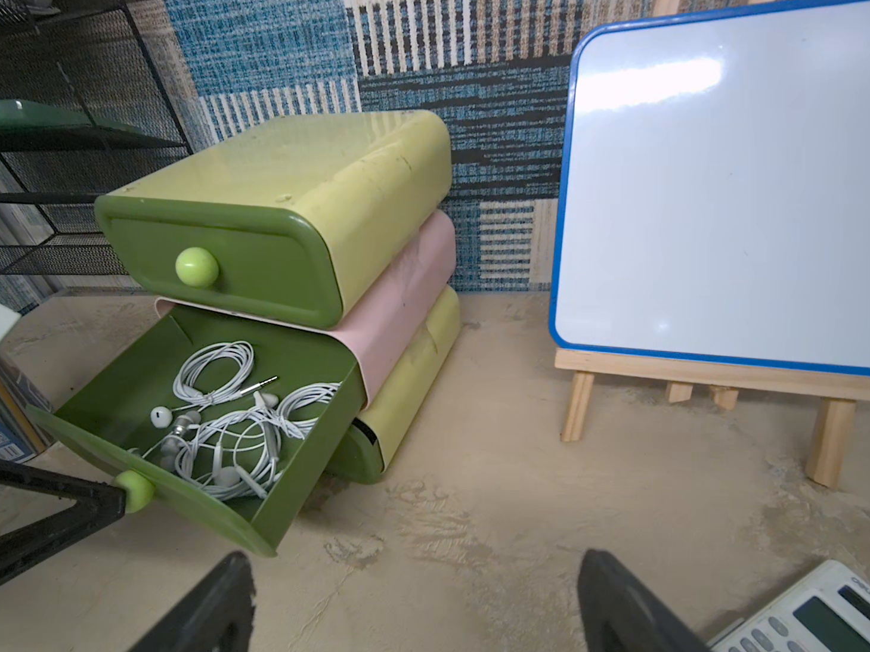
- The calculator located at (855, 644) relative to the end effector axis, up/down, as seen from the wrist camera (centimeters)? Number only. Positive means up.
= -15.3
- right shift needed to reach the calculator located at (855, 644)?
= Yes
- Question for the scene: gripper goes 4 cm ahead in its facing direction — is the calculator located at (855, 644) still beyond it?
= Yes
